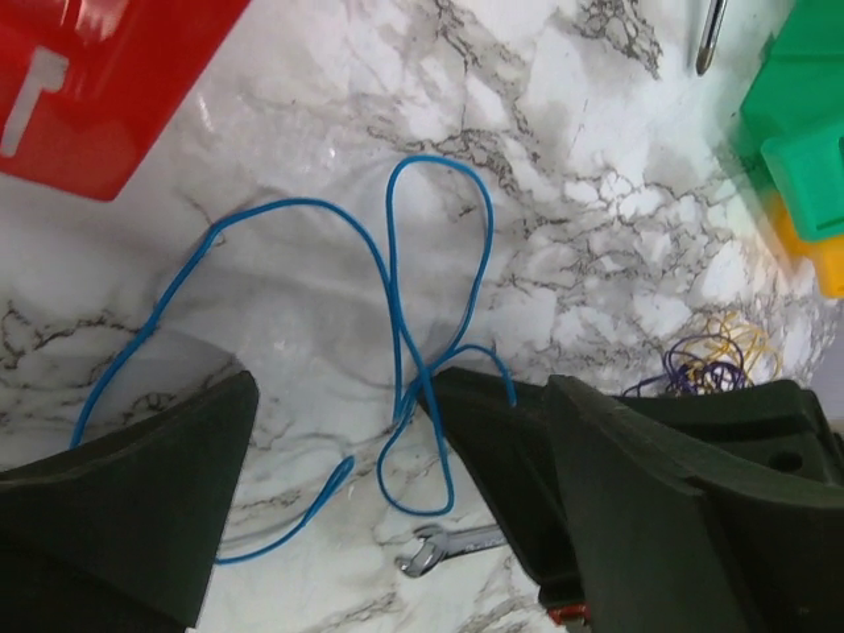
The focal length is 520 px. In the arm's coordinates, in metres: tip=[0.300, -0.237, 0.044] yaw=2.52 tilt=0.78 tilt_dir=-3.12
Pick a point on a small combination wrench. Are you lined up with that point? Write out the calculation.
Small combination wrench: at (443, 543)
Going straight down, the gripper lands at: (349, 348)
Gap right in the picture: about 0.042 m
Gap up in the picture: about -0.119 m
Picture right, in the arm's axes = (cos(yaw), sin(yaw)) = (cos(2.52), sin(2.52)) = (-0.813, 0.582)
Picture up, in the arm's axes = (-sin(yaw), cos(yaw)) = (-0.582, -0.813)
Move = gap right * picture right + gap up * picture up = 0.042 * (-0.813, 0.582) + (-0.119) * (-0.582, -0.813) = (0.035, 0.121) m
New position = tip + move = (0.300, -0.237) + (0.035, 0.121) = (0.335, -0.116) m
Distance to move = sqrt(0.035^2 + 0.121^2) = 0.126 m
Lined up (within 0.02 m)? 0.126 >= 0.02, so no
